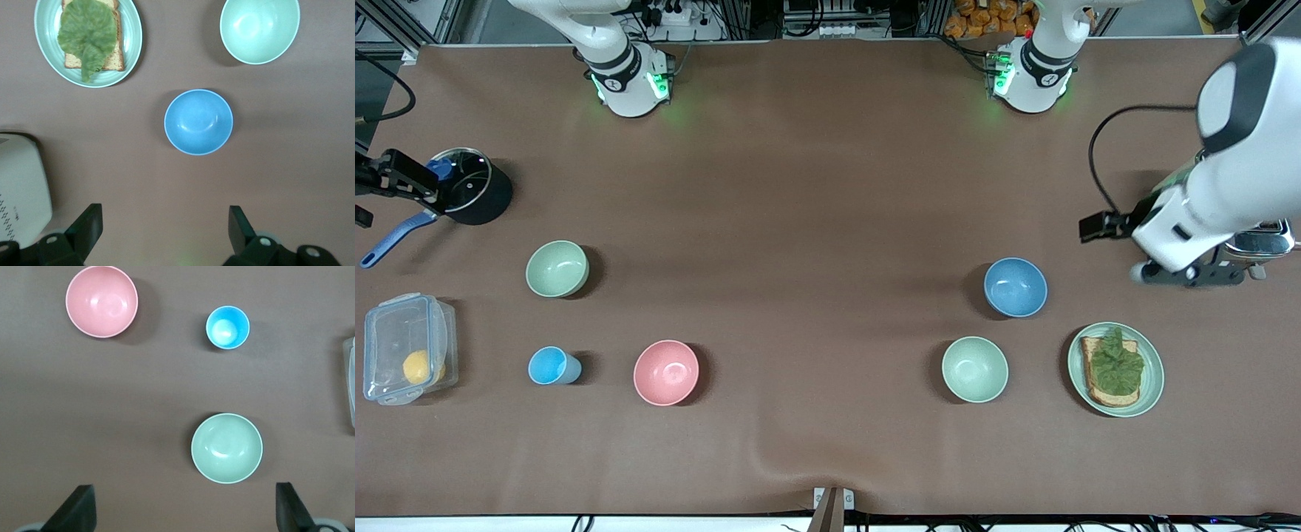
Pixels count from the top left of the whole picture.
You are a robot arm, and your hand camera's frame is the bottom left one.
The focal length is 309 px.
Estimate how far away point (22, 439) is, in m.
0.627
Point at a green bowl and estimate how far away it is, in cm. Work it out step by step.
Pixel: (227, 448)
Endpoints: (191, 448), (263, 448)
Size in the image = 263 - 191 = 72 px
Actual size ≈ 14.3 cm
Distance = focal length × actual size / size in the image = 309 × 14.3 / 72 = 61.4 cm
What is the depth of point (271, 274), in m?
0.621
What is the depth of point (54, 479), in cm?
62.9
